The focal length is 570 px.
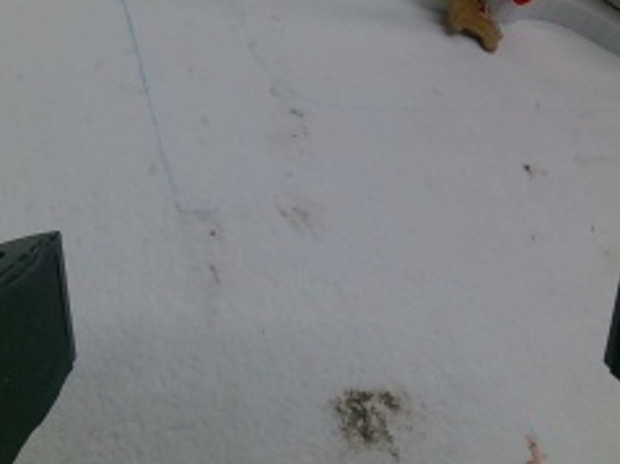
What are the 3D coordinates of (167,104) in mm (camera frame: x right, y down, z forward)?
(-56, -49, 216)

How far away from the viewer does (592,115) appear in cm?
32.3

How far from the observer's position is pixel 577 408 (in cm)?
19.6

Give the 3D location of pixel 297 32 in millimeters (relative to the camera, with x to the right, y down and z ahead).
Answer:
(-7, -98, 275)

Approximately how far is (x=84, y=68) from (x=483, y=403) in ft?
0.616

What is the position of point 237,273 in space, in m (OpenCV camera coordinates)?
(-0.024, 0.013, 0.182)

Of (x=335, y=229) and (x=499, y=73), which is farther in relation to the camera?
(x=499, y=73)

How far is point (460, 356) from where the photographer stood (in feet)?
0.631

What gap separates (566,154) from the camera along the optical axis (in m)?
0.290

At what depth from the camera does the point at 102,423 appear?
0.142 metres

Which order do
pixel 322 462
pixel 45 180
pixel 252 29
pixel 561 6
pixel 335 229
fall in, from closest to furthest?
1. pixel 322 462
2. pixel 45 180
3. pixel 335 229
4. pixel 252 29
5. pixel 561 6

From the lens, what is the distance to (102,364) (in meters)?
0.150

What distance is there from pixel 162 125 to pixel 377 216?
8.8 centimetres

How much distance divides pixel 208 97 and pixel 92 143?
0.054 meters

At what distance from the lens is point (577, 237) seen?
0.828 ft

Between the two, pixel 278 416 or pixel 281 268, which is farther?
pixel 281 268

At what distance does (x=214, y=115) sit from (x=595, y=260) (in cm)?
17.2

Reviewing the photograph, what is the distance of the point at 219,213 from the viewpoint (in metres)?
0.194

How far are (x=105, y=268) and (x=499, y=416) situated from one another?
0.435 ft

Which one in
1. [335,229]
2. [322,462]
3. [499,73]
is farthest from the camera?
[499,73]

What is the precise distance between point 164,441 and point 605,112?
0.304m

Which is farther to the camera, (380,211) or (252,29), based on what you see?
(252,29)

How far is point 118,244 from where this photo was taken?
0.569ft
